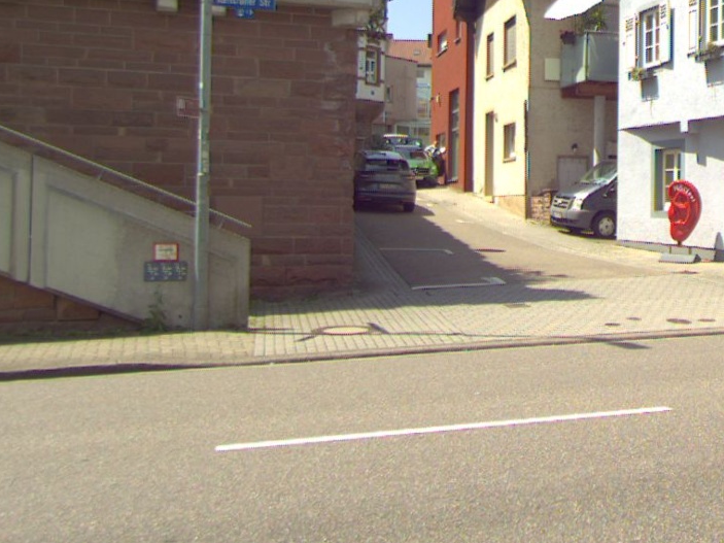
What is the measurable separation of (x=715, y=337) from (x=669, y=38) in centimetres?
1033

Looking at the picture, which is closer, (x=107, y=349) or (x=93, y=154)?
(x=107, y=349)

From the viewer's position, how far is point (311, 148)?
14.8 metres

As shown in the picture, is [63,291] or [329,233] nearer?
[63,291]

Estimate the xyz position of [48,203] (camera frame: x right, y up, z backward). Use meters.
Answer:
(-3.16, 0.71, -11.45)

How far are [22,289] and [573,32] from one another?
18525mm

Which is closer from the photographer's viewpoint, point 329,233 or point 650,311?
point 650,311

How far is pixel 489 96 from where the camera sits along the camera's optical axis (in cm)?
3211

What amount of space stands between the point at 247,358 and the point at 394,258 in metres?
8.38

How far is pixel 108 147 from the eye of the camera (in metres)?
14.3

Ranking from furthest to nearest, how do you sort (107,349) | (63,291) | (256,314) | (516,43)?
(516,43), (256,314), (63,291), (107,349)

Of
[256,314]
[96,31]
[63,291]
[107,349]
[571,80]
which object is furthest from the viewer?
[571,80]

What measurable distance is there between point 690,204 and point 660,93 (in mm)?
2580

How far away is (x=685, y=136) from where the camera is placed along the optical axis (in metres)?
19.1

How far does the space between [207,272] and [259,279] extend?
300 cm

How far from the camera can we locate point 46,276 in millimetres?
11489

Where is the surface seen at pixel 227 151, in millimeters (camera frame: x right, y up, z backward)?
(-1801, 1600, -14585)

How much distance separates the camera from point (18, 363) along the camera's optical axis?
987cm

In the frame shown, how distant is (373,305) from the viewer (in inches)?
520

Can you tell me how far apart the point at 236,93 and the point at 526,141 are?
14.9 meters

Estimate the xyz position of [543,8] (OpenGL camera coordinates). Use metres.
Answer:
(4.78, 6.73, -26.40)

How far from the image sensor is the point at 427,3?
43.2 meters

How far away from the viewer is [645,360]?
8842mm
